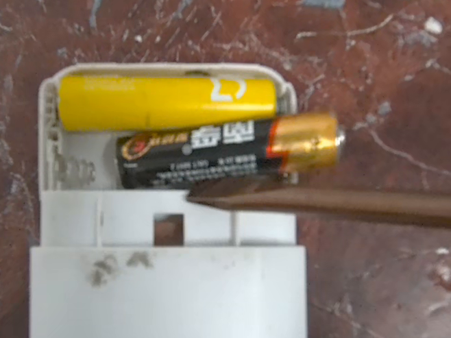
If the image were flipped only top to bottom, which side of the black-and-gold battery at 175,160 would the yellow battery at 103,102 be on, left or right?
left
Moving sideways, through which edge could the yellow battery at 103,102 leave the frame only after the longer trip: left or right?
right
